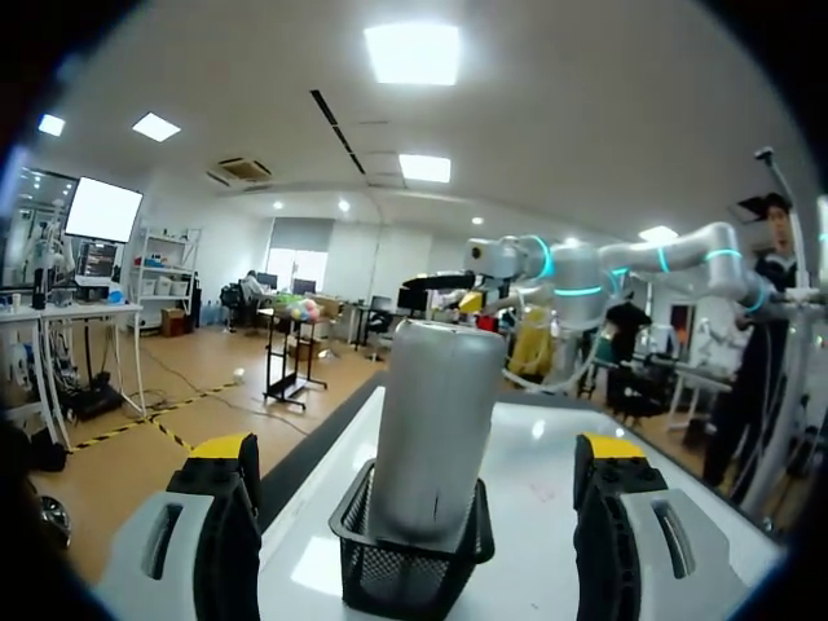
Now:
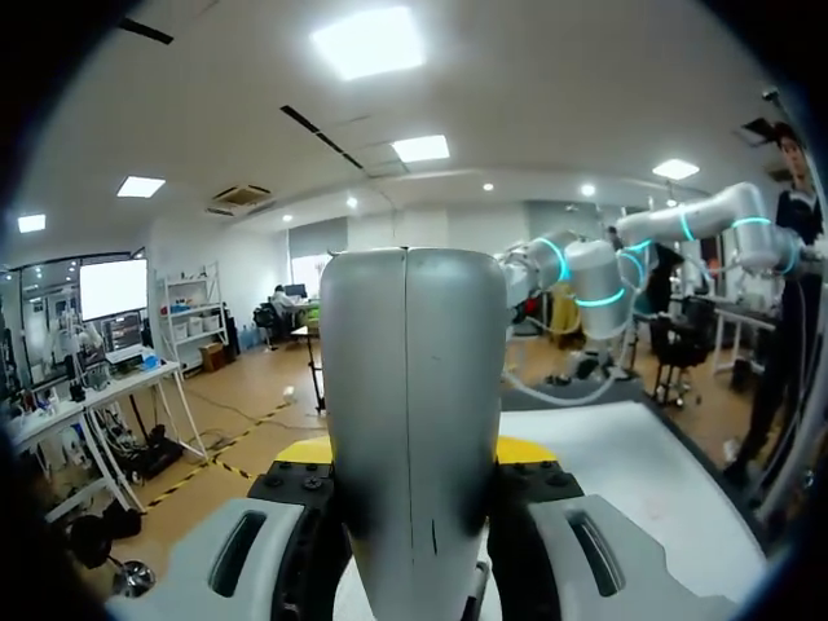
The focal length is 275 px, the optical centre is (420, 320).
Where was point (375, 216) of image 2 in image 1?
[363, 225]
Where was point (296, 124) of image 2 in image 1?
[319, 112]
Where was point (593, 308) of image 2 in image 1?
[572, 298]
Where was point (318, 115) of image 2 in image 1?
[342, 110]
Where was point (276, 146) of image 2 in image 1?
[291, 128]
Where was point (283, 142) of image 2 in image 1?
[300, 127]
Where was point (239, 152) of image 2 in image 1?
[257, 123]
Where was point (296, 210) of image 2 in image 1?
[289, 199]
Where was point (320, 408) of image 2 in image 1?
[267, 394]
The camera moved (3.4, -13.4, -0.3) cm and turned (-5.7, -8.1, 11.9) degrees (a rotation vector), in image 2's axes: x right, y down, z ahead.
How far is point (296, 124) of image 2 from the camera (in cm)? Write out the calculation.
Match in image 1: (319, 112)
Lens distortion: too large to triangulate
Estimated depth ~ 184.3 cm
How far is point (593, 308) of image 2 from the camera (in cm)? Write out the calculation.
Match in image 1: (572, 298)
Lens distortion: too large to triangulate
Estimated depth ~ 42.3 cm
